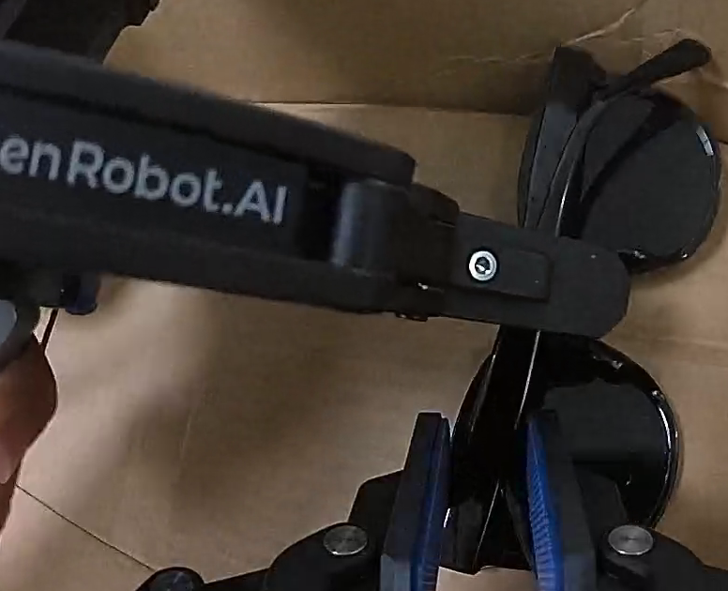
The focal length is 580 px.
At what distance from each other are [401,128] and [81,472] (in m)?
0.180

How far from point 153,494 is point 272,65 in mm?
155

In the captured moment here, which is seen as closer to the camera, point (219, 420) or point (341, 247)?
point (341, 247)

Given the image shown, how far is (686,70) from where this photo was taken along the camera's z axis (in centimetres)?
12.1

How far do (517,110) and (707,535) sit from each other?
0.456ft

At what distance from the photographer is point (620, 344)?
14.5cm

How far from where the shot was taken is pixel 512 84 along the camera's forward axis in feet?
0.529

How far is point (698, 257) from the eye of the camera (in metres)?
0.144

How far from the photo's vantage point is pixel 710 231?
0.145 metres

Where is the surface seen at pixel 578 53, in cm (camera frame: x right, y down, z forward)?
(5.4, -6.4, 13.4)

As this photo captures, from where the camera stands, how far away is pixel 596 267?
94mm

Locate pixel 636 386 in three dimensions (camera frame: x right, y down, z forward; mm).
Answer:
(64, 22, 124)

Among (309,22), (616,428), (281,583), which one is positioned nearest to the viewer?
(281,583)

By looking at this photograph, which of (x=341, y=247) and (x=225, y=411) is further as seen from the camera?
(x=225, y=411)

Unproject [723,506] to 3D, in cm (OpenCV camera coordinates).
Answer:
(9.1, 5.8, 12.3)

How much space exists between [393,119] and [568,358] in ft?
0.340

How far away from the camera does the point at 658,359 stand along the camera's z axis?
5.53 inches

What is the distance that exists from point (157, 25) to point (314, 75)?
63 mm

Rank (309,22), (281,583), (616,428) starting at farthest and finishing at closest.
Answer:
1. (309,22)
2. (616,428)
3. (281,583)

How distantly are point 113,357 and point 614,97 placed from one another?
0.658 feet

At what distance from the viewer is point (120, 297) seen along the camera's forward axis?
22.5cm

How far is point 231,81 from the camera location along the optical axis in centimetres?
20.1

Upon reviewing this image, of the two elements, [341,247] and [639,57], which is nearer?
[341,247]
